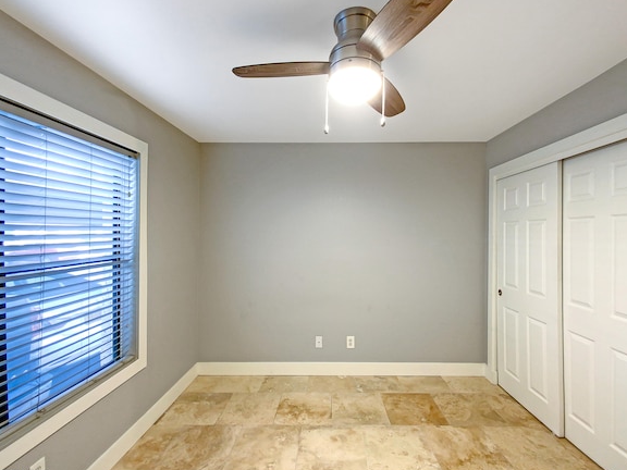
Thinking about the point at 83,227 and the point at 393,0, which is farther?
the point at 83,227

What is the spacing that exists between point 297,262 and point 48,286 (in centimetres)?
200

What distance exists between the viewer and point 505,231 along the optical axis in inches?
107

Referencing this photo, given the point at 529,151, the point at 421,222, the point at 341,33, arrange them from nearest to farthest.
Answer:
the point at 341,33, the point at 529,151, the point at 421,222

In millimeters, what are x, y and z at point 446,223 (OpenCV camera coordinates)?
(1416, -119, 3019)

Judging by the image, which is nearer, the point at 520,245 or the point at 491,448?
the point at 491,448

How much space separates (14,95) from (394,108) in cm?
180

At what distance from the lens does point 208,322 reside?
9.91 ft

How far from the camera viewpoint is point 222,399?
8.31ft

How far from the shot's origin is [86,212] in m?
1.68

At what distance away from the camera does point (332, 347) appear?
3.01 metres

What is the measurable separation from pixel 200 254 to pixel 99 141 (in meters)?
1.52

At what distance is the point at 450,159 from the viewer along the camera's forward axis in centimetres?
302

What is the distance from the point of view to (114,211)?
191 centimetres

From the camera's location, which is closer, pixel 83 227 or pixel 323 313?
pixel 83 227

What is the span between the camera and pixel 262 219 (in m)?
3.05

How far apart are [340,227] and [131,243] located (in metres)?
1.90

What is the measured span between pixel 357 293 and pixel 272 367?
1.20m

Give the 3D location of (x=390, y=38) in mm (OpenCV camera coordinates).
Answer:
(281, -720, 1052)

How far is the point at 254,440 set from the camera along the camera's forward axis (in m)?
2.02

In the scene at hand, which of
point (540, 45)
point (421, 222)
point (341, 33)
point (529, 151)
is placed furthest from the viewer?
point (421, 222)

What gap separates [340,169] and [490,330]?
2.25 m

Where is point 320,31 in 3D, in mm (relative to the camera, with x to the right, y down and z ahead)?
(33, -966, 1356)
